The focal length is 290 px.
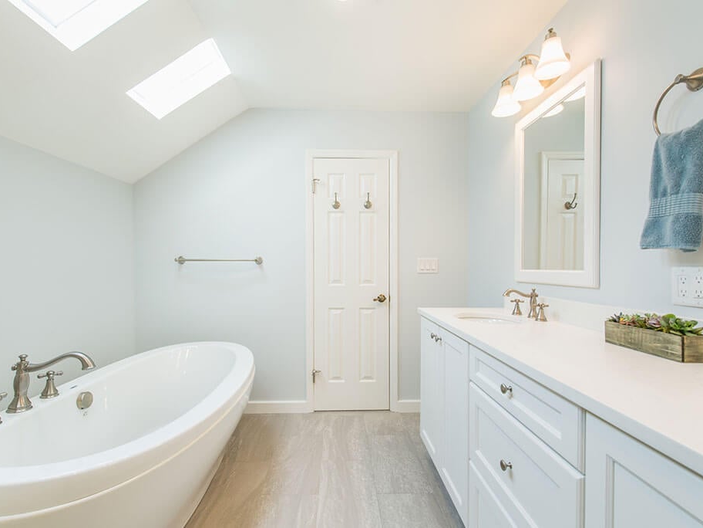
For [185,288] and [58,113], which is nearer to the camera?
[58,113]

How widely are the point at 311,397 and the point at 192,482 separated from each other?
4.00 feet

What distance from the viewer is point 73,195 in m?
1.65

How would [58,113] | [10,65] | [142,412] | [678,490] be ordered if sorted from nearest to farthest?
[678,490] < [10,65] < [58,113] < [142,412]

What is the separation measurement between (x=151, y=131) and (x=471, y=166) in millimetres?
2272

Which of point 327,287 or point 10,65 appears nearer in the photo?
point 10,65

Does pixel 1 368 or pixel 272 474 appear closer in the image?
pixel 1 368

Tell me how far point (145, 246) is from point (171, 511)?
179cm

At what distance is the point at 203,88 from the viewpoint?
182 centimetres

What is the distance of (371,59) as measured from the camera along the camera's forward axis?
1747 mm

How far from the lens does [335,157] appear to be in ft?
7.50

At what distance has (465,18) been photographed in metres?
1.47

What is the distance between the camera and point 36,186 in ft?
4.65

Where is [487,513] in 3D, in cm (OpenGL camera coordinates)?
(47, -87, -103)

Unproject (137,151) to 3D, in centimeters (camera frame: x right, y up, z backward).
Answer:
(-144, 75, -190)

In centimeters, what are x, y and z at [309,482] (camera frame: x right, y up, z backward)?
(-23, -118, -156)

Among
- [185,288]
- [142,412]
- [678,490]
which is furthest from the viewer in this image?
[185,288]

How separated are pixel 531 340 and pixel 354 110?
202 centimetres

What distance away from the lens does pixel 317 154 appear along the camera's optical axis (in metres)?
2.27

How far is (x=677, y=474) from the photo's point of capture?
0.47 m

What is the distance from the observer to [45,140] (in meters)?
1.41

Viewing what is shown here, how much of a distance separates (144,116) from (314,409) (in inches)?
91.2

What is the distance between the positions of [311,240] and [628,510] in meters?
2.00
